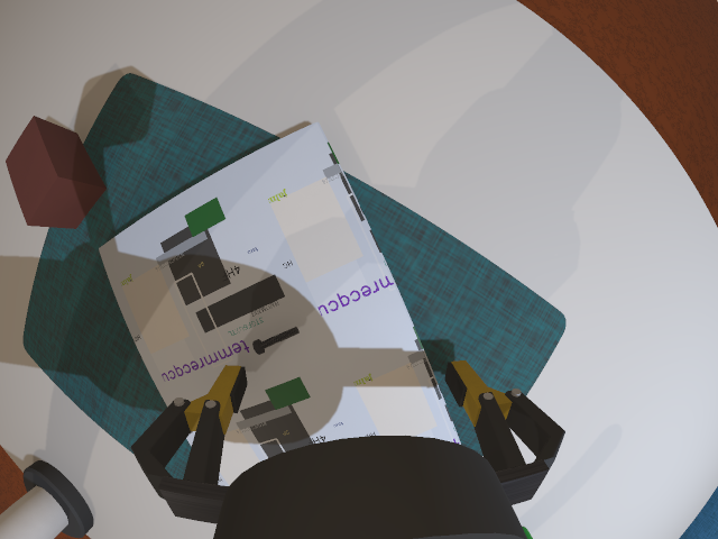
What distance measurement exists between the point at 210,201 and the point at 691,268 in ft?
1.215

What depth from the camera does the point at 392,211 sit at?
0.170 metres

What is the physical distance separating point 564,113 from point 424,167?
0.368 feet

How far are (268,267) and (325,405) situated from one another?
7.8 centimetres

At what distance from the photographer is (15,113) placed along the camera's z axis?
0.154 m

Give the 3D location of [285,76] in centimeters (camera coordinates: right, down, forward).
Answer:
(-4.1, -11.2, 16.5)

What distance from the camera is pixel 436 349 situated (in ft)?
0.574

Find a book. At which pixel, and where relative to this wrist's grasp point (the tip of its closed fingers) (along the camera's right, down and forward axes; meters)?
(265, 283), offset (-0.042, -0.047, -0.001)

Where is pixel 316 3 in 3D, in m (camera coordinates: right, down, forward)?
(-0.023, -0.171, 0.162)

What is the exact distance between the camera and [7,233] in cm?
16.1

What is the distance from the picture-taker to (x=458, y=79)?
0.551ft

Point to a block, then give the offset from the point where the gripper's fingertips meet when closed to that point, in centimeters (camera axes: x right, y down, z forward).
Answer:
(53, 175), offset (-16.0, -10.6, -4.2)

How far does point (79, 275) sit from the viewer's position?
16.5cm

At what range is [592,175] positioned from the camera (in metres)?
0.174

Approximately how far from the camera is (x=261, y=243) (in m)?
0.158

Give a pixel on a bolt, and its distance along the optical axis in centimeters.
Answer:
(273, 340), 15.5 centimeters

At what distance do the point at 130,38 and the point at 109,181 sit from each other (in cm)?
11.6
